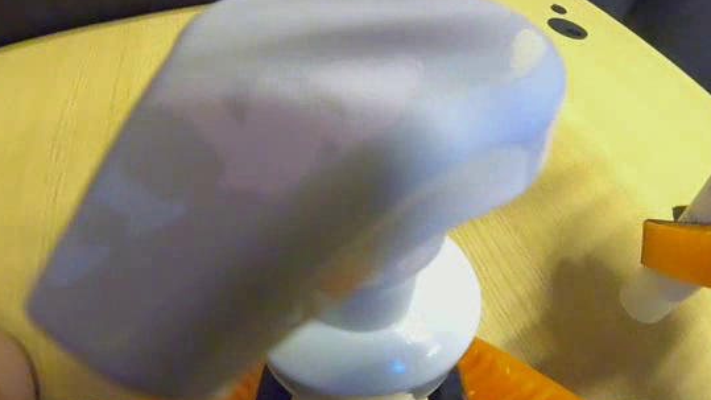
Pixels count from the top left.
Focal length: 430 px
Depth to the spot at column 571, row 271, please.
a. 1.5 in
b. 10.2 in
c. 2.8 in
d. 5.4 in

b.

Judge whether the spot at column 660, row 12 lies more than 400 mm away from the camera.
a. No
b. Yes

b.

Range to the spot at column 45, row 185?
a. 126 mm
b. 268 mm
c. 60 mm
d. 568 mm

b.

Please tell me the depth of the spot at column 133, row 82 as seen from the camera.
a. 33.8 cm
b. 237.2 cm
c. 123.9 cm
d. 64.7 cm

a.

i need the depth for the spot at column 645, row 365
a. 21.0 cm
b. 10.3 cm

a.

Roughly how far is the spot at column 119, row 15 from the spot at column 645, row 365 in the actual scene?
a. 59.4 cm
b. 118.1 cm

a.

